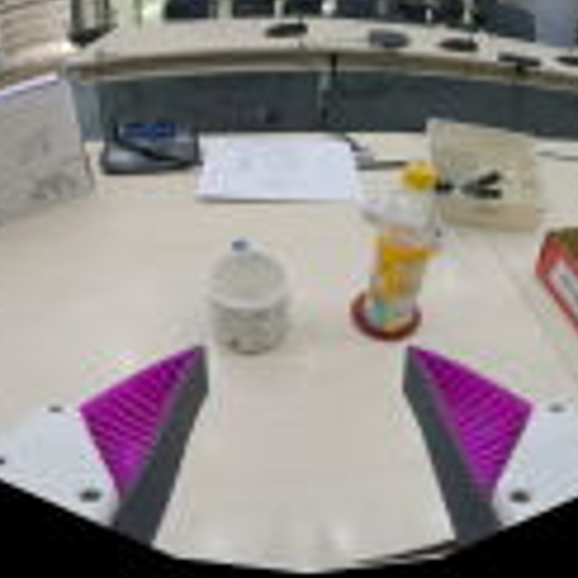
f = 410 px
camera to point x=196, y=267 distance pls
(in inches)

22.7 inches

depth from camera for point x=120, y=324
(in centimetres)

49.7 centimetres

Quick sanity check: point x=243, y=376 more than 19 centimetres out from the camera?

Yes

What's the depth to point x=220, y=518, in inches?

13.3 inches

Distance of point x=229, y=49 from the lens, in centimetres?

160.0 centimetres

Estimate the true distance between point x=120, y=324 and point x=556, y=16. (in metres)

4.807 metres

